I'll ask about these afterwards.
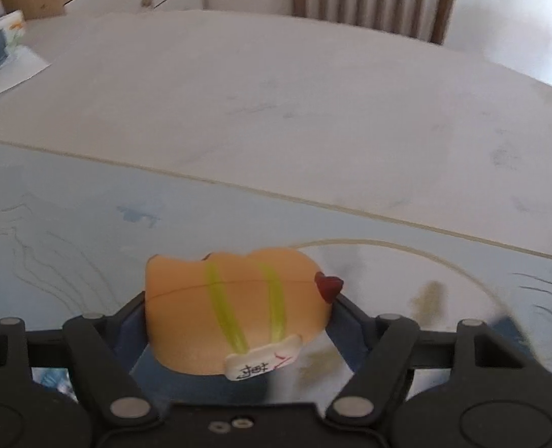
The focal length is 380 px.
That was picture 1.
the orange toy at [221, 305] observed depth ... 11.2 cm
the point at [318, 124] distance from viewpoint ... 30.4 cm
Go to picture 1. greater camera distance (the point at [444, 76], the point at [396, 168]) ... The point at [444, 76]
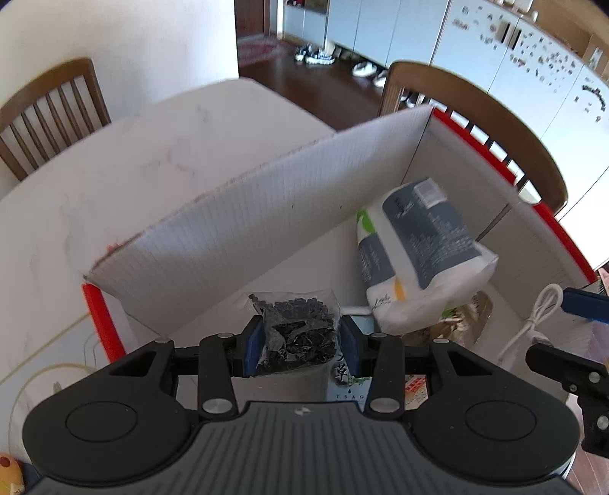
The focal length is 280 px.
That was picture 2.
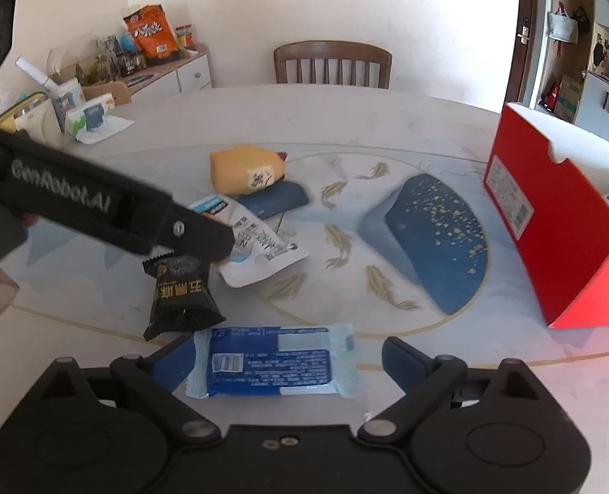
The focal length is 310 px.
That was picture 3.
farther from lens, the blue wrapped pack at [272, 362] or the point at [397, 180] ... The point at [397, 180]
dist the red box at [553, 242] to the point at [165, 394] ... 27.2 cm
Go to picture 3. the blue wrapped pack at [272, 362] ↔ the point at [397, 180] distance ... 24.4 cm
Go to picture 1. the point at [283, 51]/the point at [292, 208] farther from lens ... The point at [283, 51]
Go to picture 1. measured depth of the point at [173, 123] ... 30.5 cm
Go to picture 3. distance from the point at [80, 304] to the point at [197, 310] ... 13.0 cm
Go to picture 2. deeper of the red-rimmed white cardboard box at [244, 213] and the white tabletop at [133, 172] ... The white tabletop
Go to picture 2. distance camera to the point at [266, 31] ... 224.6 cm
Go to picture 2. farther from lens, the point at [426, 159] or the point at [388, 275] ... The point at [426, 159]
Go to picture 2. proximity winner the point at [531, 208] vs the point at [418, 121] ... The point at [531, 208]
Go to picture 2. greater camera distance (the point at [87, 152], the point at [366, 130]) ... The point at [87, 152]
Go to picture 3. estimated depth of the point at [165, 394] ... 6.4 cm
